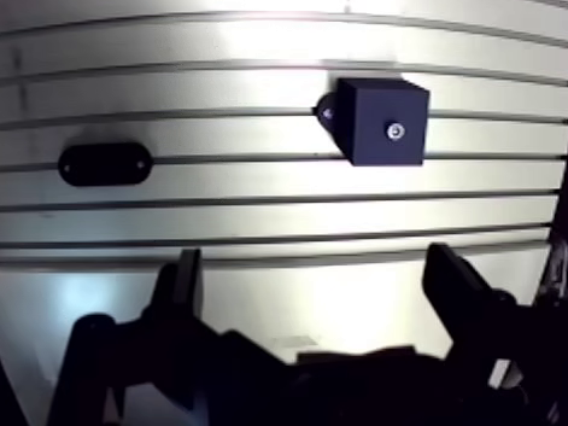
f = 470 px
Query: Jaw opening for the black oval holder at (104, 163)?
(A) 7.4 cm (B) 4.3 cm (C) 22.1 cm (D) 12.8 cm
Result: (B) 4.3 cm
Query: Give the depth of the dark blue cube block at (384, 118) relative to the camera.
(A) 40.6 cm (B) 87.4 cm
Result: (A) 40.6 cm
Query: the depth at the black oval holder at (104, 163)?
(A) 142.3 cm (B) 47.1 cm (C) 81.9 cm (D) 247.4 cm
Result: (B) 47.1 cm
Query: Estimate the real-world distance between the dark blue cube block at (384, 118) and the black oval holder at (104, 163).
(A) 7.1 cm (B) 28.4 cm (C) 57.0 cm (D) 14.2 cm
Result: (B) 28.4 cm
